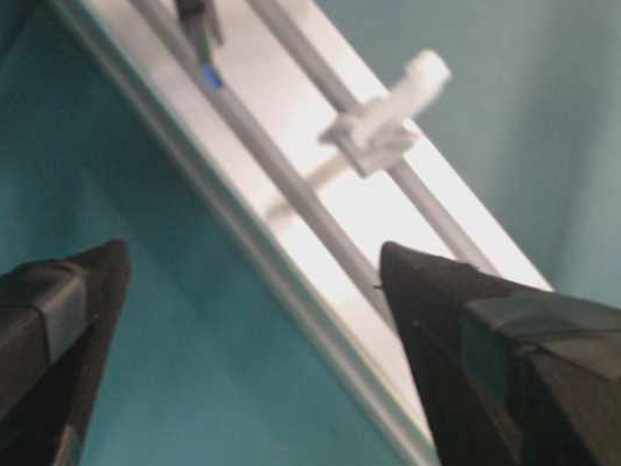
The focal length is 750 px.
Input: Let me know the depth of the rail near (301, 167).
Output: 0.208 meters
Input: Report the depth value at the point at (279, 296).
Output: 0.219 meters
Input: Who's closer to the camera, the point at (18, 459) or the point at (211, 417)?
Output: The point at (18, 459)
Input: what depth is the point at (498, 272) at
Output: 0.216 meters
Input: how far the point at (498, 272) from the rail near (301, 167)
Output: 0.064 meters
